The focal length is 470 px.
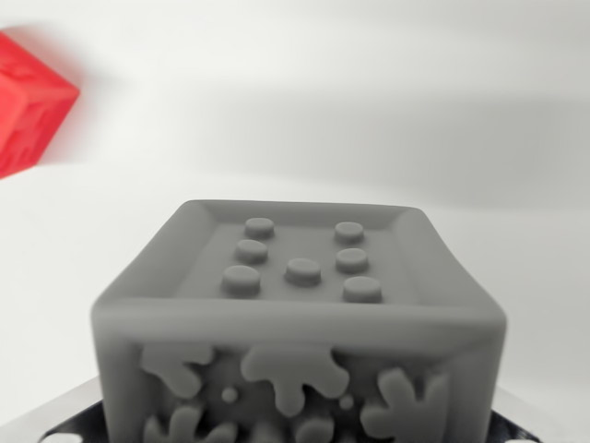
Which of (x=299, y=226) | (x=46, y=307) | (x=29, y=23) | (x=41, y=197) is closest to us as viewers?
(x=299, y=226)

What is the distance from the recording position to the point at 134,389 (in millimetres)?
73

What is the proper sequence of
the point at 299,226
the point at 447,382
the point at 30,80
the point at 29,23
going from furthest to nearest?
the point at 29,23 > the point at 30,80 > the point at 299,226 > the point at 447,382

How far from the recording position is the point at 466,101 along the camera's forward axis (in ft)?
0.840

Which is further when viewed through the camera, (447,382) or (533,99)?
(533,99)

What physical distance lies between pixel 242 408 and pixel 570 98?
25.6cm

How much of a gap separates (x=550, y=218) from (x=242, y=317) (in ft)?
0.842

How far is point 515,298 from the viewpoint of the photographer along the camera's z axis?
0.949 ft

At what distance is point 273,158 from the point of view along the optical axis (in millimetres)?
266

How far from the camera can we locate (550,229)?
276 millimetres

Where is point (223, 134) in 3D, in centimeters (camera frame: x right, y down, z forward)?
(-4.5, -5.0, 26.3)

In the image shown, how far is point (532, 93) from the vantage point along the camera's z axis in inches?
10.02

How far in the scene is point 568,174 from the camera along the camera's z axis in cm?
26.7

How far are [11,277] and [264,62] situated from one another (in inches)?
7.95

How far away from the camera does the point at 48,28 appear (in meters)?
0.248

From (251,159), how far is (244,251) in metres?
0.186

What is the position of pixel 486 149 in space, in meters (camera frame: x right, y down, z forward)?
(0.103, -0.041, 0.263)

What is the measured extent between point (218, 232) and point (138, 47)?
19.3 cm

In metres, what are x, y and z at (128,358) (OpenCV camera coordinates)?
(-0.026, 0.020, 0.070)

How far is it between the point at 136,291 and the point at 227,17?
209 mm

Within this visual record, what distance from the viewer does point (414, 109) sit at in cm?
25.8

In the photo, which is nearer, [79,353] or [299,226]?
[299,226]
